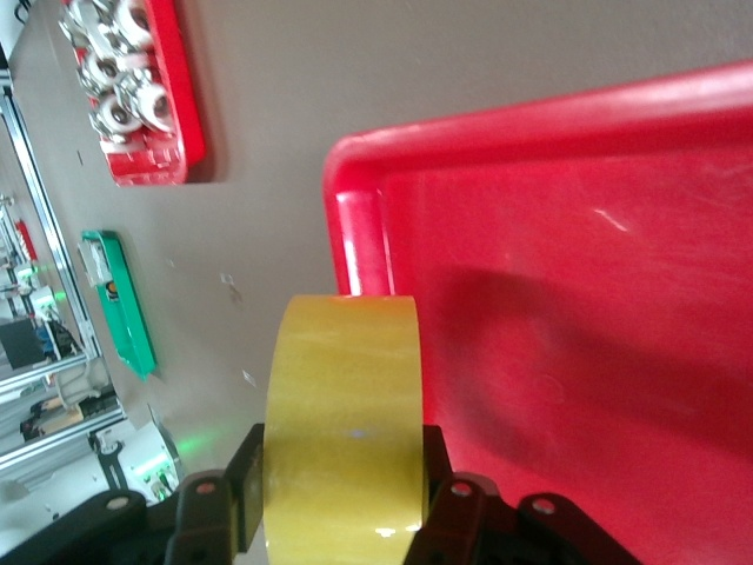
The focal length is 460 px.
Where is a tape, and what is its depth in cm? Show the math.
Location: (344, 444)
Opposite edges: (265, 430), (421, 430)
Span in pixels = 421 − 265 = 156 px
True span ≈ 4.7 cm
Depth = focal length × true span / span in pixels = 460 × 4.7 / 156 = 13.9 cm
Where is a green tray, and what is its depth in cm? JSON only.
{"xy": [130, 323], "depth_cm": 93.2}
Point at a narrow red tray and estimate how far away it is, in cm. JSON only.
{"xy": [566, 238], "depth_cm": 20.3}
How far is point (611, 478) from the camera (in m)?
0.22
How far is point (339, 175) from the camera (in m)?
0.27
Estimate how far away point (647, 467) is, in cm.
20.5
